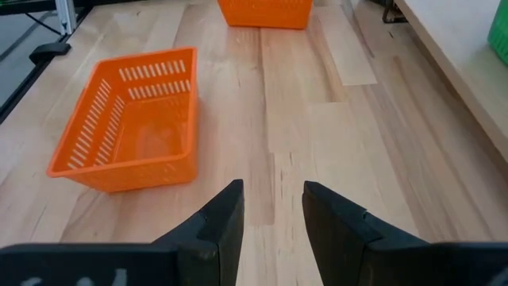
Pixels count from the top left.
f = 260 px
- How wide is the orange basket located at (125, 149), for grasping purposes, in centimetres?
- That'd be about 11.4 cm.
- What is the true 3D distance from the orange basket located at (125, 149) to the green basket located at (498, 35), in centimetres?
- Close to 38.4 cm.
